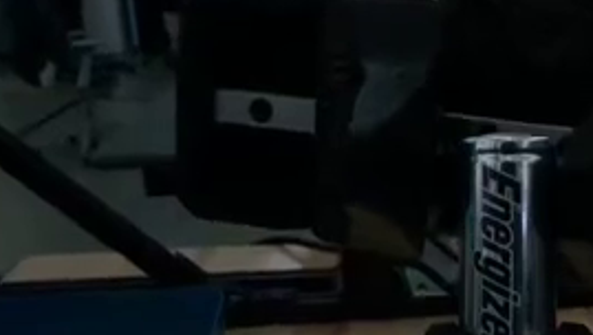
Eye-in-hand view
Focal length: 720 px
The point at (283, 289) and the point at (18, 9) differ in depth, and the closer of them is the point at (283, 289).
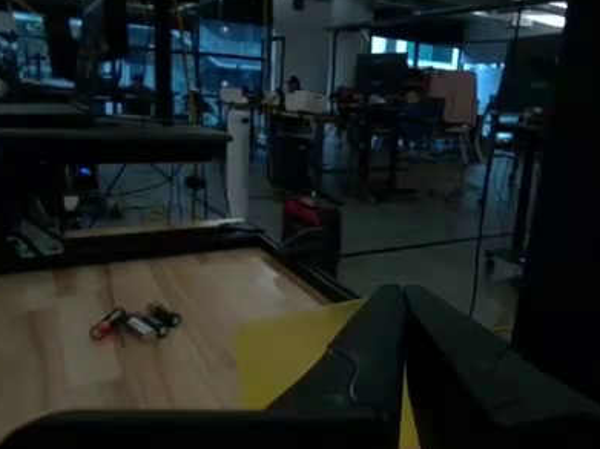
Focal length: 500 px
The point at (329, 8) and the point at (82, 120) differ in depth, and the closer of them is the point at (82, 120).
